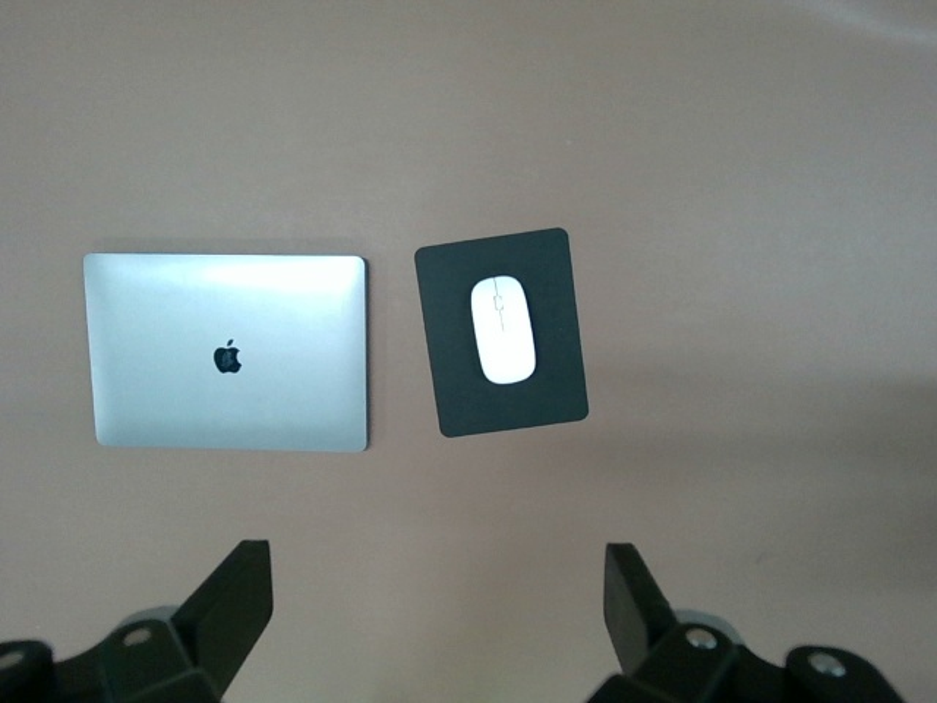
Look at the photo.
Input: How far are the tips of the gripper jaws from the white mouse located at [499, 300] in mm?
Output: roughly 446 mm
